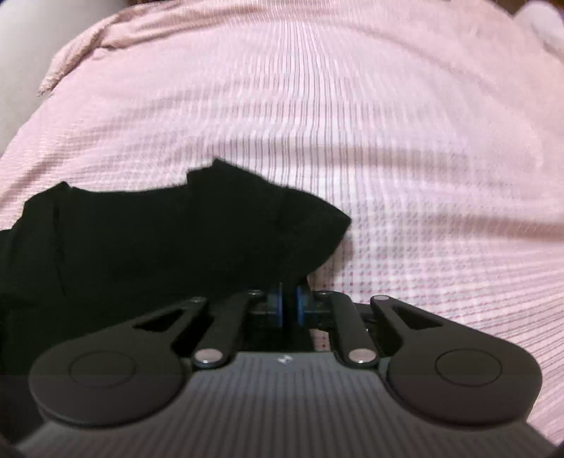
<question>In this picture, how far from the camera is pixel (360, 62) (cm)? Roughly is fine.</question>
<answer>29</answer>
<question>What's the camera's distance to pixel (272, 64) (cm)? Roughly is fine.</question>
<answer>29</answer>
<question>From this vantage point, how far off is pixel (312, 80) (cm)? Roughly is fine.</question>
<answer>26</answer>
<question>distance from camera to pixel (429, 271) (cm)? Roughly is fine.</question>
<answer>15</answer>
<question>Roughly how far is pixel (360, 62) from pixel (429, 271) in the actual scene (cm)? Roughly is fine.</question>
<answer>27</answer>
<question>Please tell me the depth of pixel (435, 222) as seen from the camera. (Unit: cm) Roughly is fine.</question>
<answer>16</answer>
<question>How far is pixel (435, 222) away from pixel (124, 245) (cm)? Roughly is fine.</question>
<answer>23</answer>
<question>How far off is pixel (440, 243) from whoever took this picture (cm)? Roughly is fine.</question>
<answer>16</answer>
